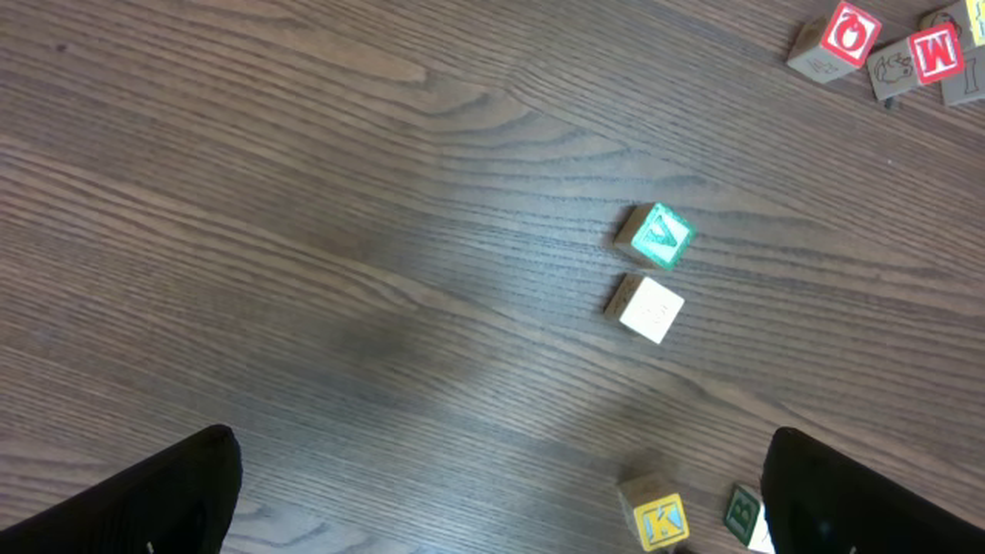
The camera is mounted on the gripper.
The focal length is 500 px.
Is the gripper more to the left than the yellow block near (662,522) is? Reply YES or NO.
YES

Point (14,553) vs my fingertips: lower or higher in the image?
lower

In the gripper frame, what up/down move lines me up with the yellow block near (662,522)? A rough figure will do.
down 19 cm

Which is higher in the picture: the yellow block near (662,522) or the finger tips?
the finger tips

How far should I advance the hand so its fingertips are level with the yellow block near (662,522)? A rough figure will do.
13 cm

